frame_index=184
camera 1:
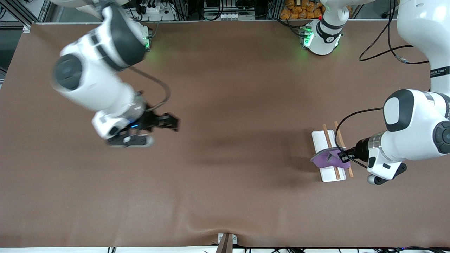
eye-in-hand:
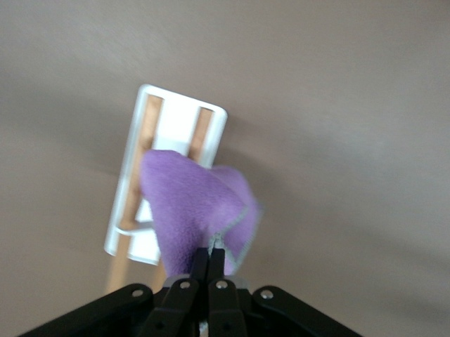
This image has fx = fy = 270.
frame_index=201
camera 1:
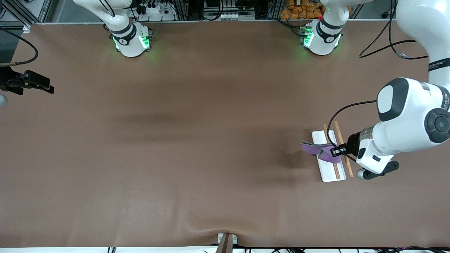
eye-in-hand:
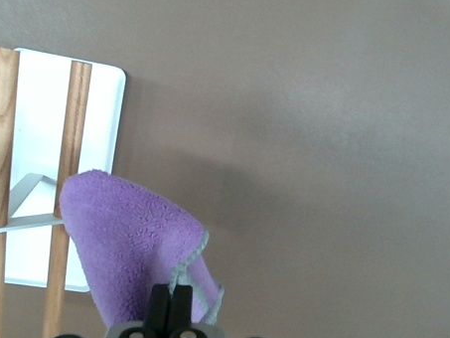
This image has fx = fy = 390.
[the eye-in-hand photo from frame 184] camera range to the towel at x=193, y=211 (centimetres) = 17.2
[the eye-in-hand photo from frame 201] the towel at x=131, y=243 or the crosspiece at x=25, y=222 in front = towel
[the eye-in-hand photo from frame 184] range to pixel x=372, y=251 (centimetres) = 42.7
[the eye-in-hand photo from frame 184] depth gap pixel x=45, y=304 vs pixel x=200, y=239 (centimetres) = 24.4
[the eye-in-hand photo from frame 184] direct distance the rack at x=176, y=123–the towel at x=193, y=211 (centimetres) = 19.2
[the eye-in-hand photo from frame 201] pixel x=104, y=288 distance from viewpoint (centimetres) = 16.1
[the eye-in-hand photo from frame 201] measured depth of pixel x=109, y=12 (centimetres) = 35.0
